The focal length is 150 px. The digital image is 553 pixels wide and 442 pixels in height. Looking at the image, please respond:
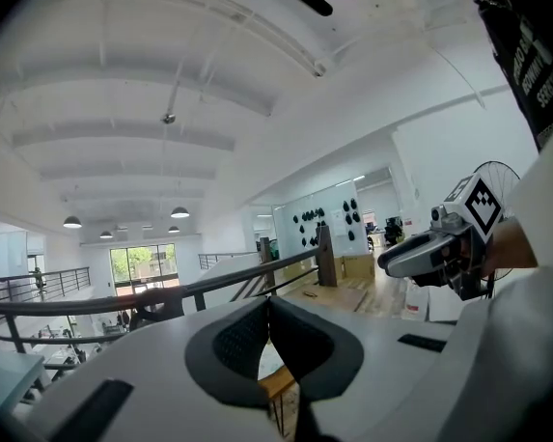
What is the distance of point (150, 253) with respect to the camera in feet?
15.927

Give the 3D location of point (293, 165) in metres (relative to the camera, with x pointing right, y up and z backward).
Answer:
(0.272, 0.854, -2.156)

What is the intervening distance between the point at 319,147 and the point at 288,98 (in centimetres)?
122.6

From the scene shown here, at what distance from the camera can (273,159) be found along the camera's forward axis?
2.473 meters

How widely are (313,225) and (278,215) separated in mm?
1259

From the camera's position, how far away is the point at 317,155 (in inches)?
73.34

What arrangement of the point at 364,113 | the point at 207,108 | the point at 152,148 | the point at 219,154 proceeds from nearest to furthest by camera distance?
the point at 364,113 → the point at 207,108 → the point at 152,148 → the point at 219,154

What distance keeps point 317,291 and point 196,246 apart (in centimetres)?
631.1

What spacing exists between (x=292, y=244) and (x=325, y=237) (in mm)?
2873

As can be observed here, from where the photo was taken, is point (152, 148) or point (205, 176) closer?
point (152, 148)

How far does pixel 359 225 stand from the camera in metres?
3.222

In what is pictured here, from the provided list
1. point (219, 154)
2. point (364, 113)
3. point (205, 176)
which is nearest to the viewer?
point (364, 113)

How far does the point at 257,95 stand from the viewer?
2.056 m

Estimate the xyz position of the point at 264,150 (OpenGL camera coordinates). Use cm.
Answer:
(-21.0, 136.8, -263.0)

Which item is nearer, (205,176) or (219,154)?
(219,154)

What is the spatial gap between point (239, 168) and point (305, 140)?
1866 mm

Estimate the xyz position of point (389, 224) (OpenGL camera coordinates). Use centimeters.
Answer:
(429.7, -10.4, -481.1)

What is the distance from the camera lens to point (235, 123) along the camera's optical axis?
105.50 inches

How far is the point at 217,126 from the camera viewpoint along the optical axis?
2.675m

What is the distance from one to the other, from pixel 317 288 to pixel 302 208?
3425 mm

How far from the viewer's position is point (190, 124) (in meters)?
2.344

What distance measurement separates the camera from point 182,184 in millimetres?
4375

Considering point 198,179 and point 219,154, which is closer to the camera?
point 219,154
